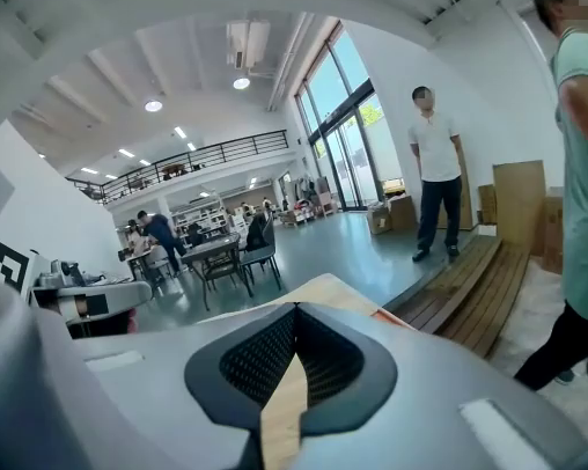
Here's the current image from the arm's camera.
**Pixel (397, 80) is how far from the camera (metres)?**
~1.70 m.

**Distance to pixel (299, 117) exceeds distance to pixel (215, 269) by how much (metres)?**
~2.87 m.

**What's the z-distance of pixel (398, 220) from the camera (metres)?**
~2.34 m.

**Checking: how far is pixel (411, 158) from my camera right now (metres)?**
~2.11 m.

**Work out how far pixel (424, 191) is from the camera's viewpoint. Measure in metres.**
~1.34 m.

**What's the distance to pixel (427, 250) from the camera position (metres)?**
~1.47 m.

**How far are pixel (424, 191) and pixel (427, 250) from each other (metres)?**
~0.59 m.

